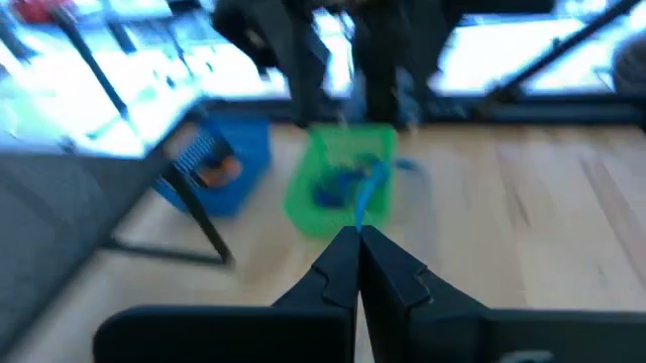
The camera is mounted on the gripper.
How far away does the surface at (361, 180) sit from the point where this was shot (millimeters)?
404 millimeters
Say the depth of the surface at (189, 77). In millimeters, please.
2973 millimeters
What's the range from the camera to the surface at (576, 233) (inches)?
13.0 inches
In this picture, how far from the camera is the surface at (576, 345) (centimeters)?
3.5 centimeters
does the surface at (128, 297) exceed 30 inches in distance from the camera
no
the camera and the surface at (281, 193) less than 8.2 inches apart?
no
